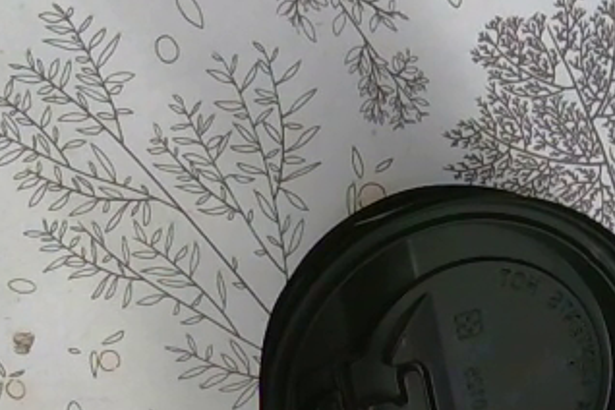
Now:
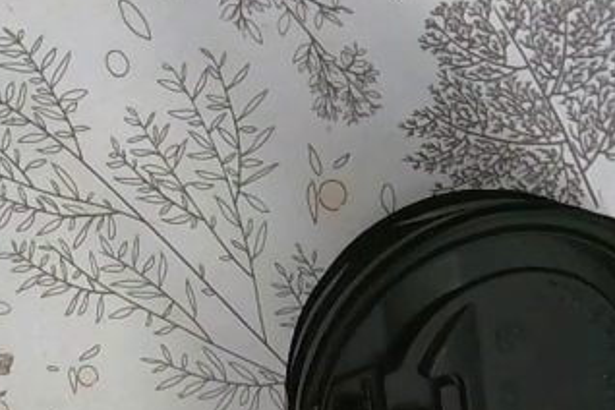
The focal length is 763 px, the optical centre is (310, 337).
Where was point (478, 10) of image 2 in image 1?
[532, 28]
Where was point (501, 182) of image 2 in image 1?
[539, 197]
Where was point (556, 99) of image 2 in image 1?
[599, 121]
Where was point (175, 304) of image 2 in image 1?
[204, 295]
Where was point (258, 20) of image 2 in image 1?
[313, 18]
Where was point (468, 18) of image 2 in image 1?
[521, 34]
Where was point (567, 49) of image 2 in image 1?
[614, 73]
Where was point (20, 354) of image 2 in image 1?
[41, 335]
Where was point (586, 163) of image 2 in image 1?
out of view
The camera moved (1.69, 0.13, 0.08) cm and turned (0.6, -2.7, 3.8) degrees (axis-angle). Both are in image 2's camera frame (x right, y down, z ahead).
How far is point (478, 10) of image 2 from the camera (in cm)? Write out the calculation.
Match in image 1: (532, 28)
Lens distortion: small
Corrected for the turn = (532, 28) rotated by (-0.6, 2.7, -3.8) degrees = (549, 18)
Parallax in x = 549 − 478 = 71 px
Pixels from centre = 549 − 310 = 239 px
Depth = (focal length × move right − pixels from centre × move ahead) / parallax = (763 × 1.69 − 239 × 0.08) / 71 = (1289.47 − 19.12) / 71 = 1270.35 / 71 = 17.9 cm
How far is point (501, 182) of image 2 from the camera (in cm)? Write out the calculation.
Match in image 1: (539, 197)
Lens distortion: small
Corrected for the turn = (539, 197) rotated by (-0.6, 2.7, -3.8) degrees = (569, 187)
Parallax in x = 569 − 501 = 68 px
Pixels from centre = 569 − 310 = 259 px
Depth = (focal length × move right − pixels from centre × move ahead) / parallax = (763 × 1.69 − 259 × 0.08) / 68 = (1289.47 − 20.72) / 68 = 1268.75 / 68 = 18.7 cm
